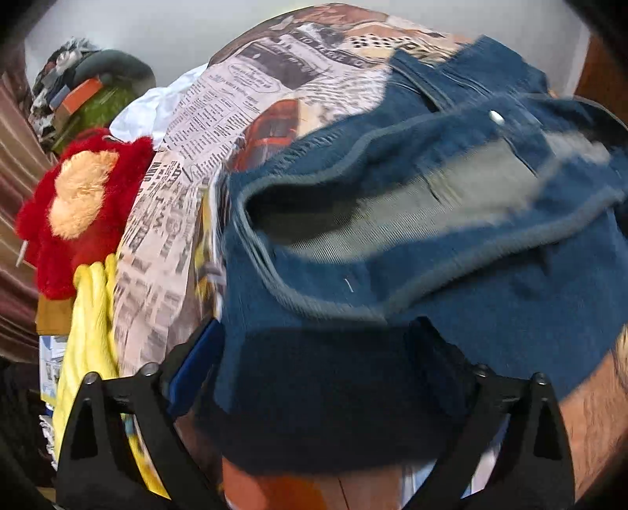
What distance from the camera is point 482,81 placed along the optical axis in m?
0.147

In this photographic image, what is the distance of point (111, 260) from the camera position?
0.174 meters

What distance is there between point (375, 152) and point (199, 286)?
145mm

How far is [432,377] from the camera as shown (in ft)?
0.258

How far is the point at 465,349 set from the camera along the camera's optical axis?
90mm

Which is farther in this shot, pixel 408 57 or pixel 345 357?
pixel 408 57

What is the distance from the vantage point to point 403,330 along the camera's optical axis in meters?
0.102

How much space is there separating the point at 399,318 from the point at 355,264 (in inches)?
1.48

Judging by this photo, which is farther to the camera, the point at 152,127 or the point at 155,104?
the point at 155,104

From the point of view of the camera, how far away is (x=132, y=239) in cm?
17.7

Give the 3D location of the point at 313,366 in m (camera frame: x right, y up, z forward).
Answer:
(-0.001, -0.052, 0.102)

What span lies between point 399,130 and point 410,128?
0.010 metres

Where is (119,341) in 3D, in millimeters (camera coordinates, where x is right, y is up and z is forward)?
(-144, -66, 125)

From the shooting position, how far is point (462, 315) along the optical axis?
0.097m

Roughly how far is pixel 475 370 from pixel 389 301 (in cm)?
5.4

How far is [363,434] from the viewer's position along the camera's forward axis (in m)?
0.084

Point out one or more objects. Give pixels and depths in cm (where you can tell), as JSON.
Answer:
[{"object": "white cloth", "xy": [149, 110], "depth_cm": 39.9}, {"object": "bare forearm", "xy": [589, 412]}, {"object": "red plush toy", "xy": [79, 204]}, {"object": "small pale snap", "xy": [495, 117], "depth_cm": 12.6}, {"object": "yellow cloth", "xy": [90, 322]}]

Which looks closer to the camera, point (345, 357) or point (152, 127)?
point (345, 357)
